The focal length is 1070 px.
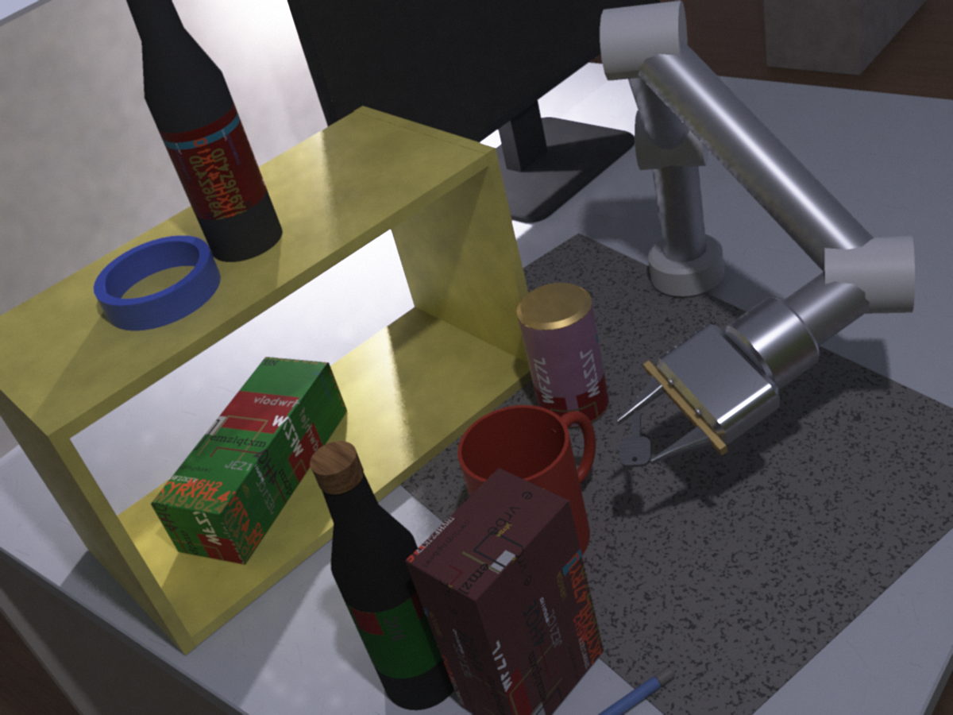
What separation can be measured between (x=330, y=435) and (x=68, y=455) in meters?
0.32

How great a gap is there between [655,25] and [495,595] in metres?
0.47

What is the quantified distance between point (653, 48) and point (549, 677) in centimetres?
48.7

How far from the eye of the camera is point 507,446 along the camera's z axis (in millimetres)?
877

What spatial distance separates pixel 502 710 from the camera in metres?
0.72

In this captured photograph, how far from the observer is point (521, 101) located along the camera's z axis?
4.278 feet

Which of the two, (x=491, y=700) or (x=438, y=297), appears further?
(x=438, y=297)

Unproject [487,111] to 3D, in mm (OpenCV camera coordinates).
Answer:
(13, -290, 1264)

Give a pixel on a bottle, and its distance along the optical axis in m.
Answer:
(380, 582), 0.700 m

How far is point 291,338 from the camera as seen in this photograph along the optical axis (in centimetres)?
119.8

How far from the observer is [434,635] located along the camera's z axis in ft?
2.38

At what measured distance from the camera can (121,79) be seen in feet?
3.73

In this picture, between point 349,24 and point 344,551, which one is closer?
point 344,551

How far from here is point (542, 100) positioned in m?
1.53

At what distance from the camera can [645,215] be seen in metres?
1.24

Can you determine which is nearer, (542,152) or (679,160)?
(679,160)

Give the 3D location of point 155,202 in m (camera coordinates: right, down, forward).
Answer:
(-0.363, -0.175, 1.210)

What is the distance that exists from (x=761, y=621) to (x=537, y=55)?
0.78m
